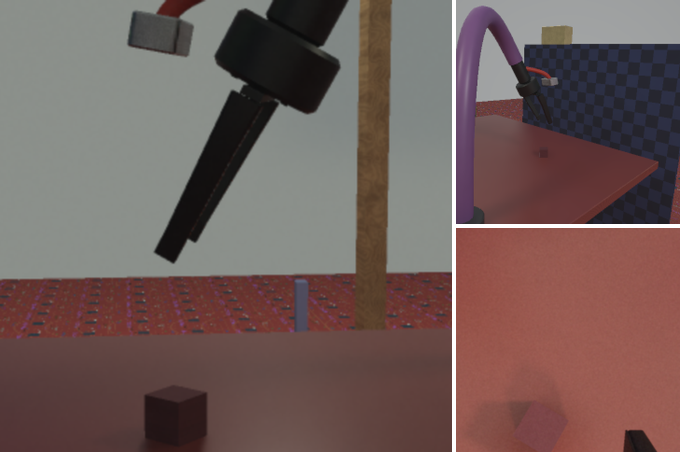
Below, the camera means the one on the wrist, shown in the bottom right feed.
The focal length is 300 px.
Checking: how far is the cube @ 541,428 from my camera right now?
21.7 cm

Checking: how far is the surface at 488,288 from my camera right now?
27.2 cm

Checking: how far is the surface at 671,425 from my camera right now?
25.4 cm

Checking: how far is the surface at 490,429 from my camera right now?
24.3 cm

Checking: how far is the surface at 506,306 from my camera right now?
26.9 cm

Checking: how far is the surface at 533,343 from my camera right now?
26.3 cm

